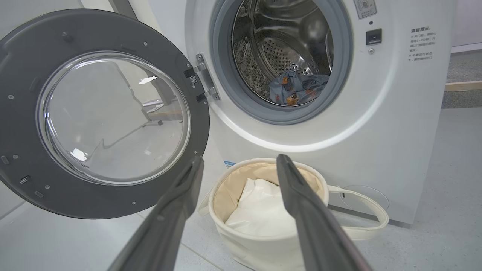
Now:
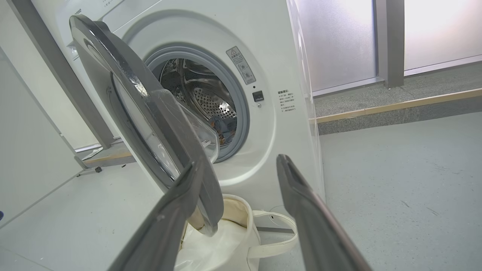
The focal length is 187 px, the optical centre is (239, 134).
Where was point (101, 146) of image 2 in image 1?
[162, 102]
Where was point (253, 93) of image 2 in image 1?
[368, 32]
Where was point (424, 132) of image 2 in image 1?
out of view
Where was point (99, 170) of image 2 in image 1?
[161, 123]
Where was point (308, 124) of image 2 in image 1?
[445, 82]
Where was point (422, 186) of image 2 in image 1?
out of view
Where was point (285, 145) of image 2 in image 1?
[397, 110]
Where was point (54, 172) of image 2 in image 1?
[124, 120]
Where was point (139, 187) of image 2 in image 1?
hidden
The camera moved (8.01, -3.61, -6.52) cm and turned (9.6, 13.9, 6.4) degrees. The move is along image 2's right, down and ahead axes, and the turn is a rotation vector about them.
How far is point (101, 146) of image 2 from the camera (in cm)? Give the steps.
Match in image 1: (162, 102)
Lens distortion: small
Without the rotation = (162, 102) rotated by (-9.6, -13.9, -6.4) degrees = (101, 144)
Disparity in y = 144 - 146 = -2 px, too small to triangulate
Depth: about 201.9 cm
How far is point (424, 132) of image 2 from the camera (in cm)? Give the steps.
Match in image 1: out of view, so can't triangulate
Depth: about 82.1 cm
